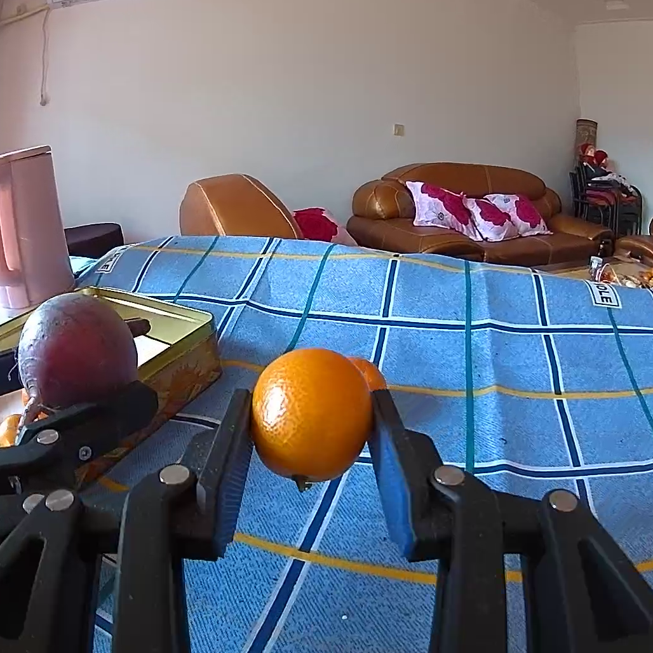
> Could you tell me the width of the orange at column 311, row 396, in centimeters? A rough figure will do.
3
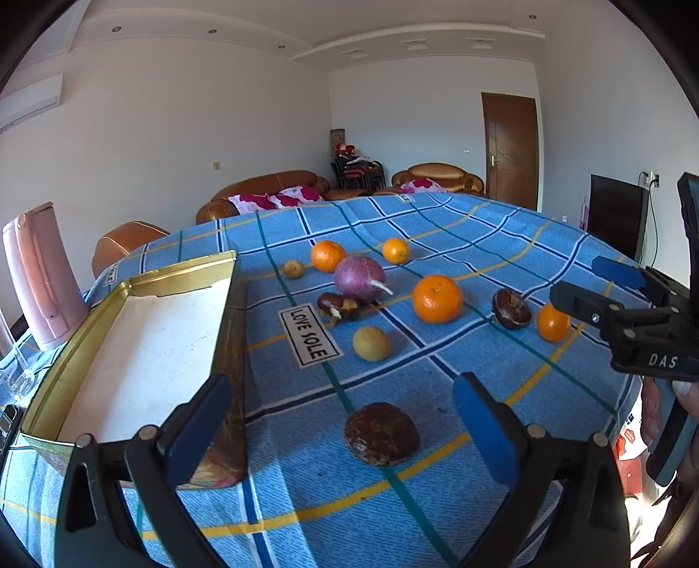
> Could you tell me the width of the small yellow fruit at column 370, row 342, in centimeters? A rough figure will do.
3
